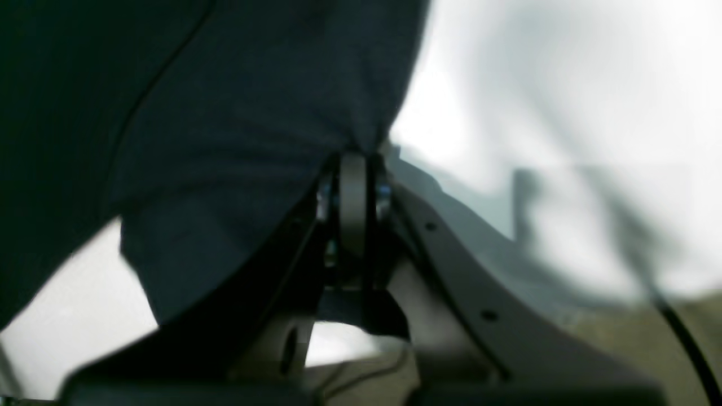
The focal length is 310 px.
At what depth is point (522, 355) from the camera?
1.92 inches

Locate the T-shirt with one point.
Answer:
(225, 113)

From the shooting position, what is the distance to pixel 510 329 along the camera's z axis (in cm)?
5.4
